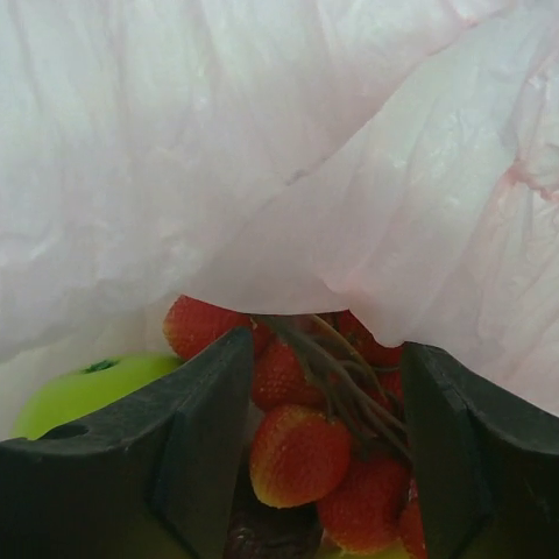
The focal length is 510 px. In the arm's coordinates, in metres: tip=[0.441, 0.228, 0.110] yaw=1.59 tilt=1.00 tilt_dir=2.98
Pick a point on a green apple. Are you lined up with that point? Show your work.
Green apple: at (78, 389)
Where the gripper would land, going straight down: (291, 337)
Error right in the image ≈ -0.077 m
Error up in the image ≈ -0.019 m
Image right, in the arm's axes = (cos(yaw), sin(yaw)) = (cos(1.59), sin(1.59)) = (-0.019, 1.000)
Image up, in the arm's axes = (-sin(yaw), cos(yaw)) = (-1.000, -0.019)
Move = error right · image right + error up · image up = -0.077 · (-0.019, 1.000) + (-0.019) · (-1.000, -0.019) = (0.020, -0.077) m
New position = tip + move = (0.441, 0.228) + (0.020, -0.077) = (0.461, 0.151) m
Length of the move = √(0.020² + (-0.077)²) = 0.080 m
Lined up (within 0.02 m)? 0.080 ≥ 0.02, so no
